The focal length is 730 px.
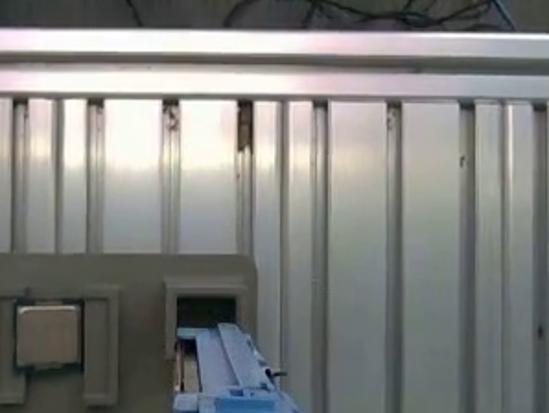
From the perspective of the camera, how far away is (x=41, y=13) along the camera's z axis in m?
1.207

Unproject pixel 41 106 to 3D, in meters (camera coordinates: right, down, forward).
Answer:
(-0.124, -0.054, 0.380)

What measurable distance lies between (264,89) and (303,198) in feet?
0.202

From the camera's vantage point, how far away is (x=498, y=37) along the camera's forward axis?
412 millimetres

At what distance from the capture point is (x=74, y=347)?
0.361 m

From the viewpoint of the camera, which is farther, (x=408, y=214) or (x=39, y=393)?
(x=408, y=214)

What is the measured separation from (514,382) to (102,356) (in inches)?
8.73

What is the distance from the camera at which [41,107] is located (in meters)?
0.380

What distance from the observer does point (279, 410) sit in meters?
0.139

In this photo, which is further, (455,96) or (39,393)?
(455,96)

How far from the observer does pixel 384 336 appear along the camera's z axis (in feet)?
1.312

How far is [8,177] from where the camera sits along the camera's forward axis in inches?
14.77

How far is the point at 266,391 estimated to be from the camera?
155mm

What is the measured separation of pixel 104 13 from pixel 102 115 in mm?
901

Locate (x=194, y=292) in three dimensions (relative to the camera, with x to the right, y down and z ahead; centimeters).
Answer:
(-3.8, 4.0, 34.1)

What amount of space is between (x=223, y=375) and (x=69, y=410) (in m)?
0.225

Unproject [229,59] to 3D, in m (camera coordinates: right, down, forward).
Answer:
(-0.025, -0.079, 0.396)

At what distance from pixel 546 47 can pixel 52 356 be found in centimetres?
30.9

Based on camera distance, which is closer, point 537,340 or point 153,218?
point 153,218

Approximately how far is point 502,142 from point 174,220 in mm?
183

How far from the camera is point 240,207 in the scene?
1.299 feet
